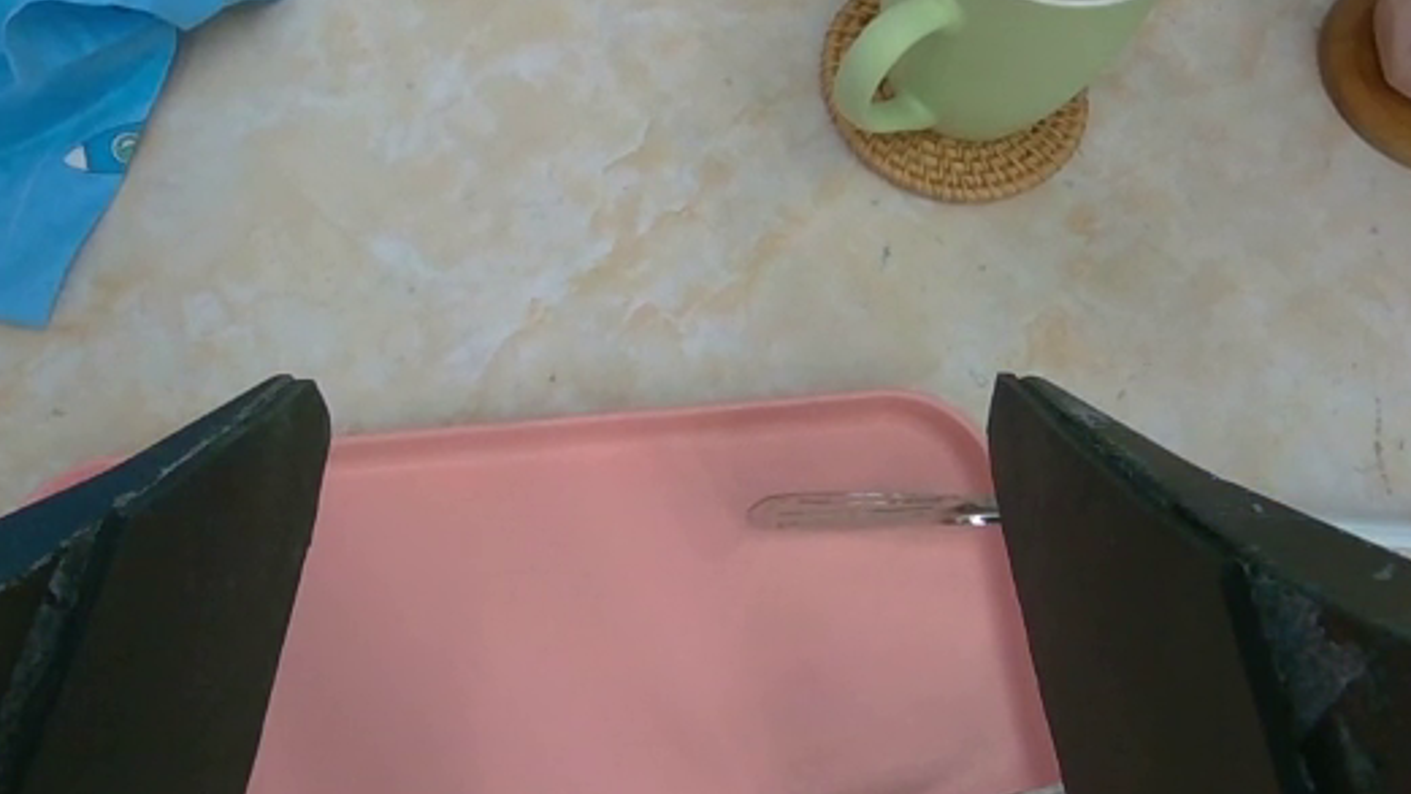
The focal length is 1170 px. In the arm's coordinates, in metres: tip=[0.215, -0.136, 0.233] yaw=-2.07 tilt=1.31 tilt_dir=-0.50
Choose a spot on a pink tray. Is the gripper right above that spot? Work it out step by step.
Pink tray: at (613, 689)
Going straight down, the gripper lands at: (646, 638)
Offset right in the image ≈ -0.009 m
Offset up in the image ≈ -0.014 m
Image right, in the arm's axes = (cos(yaw), sin(yaw)) = (cos(-2.07), sin(-2.07)) = (-0.479, -0.878)
Image up, in the arm's axes = (-sin(yaw), cos(yaw)) = (0.878, -0.479)
Move = offset right × image right + offset up × image up = -0.009 × (-0.479, -0.878) + (-0.014) × (0.878, -0.479) = (-0.008, 0.015) m
Target = tip + move = (0.215, -0.136) + (-0.008, 0.015) = (0.207, -0.121) m
Length of the move = √((-0.008)² + 0.015²) = 0.017 m
Lined up (within 0.02 m)? 0.017 < 0.02, so yes
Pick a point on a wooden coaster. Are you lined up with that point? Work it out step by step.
Wooden coaster: at (941, 166)
Going straight down, the gripper lands at: (646, 638)
Offset right in the image ≈ 0.103 m
Offset up in the image ≈ 0.160 m
Image right, in the arm's axes = (cos(yaw), sin(yaw)) = (cos(-2.07), sin(-2.07)) = (-0.479, -0.878)
Image up, in the arm's axes = (-sin(yaw), cos(yaw)) = (0.878, -0.479)
Move = offset right × image right + offset up × image up = 0.103 × (-0.479, -0.878) + 0.160 × (0.878, -0.479) = (0.091, -0.167) m
Target = tip + move = (0.215, -0.136) + (0.091, -0.167) = (0.306, -0.303) m
Length of the move = √(0.091² + (-0.167)²) = 0.190 m
Lined up (within 0.02 m)? 0.190 ≥ 0.02, so no
